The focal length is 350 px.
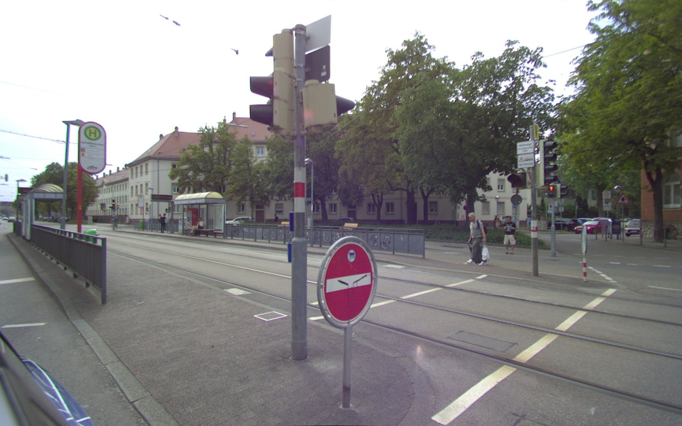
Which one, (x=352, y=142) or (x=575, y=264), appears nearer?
(x=575, y=264)

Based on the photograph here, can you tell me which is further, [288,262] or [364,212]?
[364,212]

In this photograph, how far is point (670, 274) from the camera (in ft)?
31.0

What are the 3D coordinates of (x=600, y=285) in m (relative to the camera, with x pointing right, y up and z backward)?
(5.54, -1.50, -7.42)

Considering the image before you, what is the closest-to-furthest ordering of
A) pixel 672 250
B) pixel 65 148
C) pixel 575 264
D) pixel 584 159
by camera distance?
pixel 65 148 < pixel 575 264 < pixel 672 250 < pixel 584 159

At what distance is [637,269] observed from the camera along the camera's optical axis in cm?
1053

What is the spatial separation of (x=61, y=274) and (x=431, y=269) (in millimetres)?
8731

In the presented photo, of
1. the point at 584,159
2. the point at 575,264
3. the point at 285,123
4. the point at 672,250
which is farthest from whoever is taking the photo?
the point at 584,159

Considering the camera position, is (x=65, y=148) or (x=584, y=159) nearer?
(x=65, y=148)

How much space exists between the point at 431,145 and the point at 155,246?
48.7 ft

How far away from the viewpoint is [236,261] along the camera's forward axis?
1132 centimetres

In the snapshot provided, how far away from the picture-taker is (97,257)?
578 cm

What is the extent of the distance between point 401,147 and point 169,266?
15.0 meters

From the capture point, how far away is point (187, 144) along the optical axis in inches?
2045

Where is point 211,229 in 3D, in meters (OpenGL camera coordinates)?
(-8.55, -1.15, -24.32)

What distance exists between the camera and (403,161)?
2593 cm

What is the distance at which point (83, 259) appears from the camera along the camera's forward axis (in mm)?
6636

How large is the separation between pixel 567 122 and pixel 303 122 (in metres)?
20.8

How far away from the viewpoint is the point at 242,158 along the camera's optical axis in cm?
4088

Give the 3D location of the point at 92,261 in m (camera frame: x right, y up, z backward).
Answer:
(-4.17, -0.84, -6.08)

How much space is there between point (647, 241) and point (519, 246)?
11.0m

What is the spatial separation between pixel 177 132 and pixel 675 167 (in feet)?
201

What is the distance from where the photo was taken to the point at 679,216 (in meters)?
23.6
